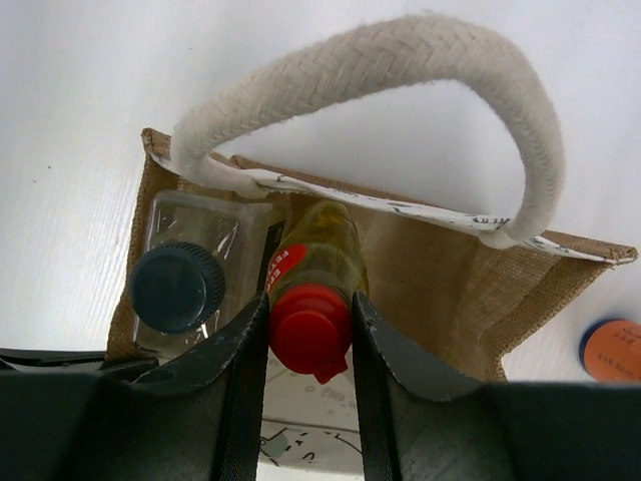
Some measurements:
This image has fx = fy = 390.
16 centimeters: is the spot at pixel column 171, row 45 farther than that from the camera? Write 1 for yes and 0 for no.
1
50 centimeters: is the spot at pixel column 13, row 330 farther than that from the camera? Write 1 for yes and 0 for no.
0
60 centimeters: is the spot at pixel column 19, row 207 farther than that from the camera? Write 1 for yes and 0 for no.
0
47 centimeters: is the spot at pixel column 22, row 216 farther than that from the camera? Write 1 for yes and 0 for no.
0
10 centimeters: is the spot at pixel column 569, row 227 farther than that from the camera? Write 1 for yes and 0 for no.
1
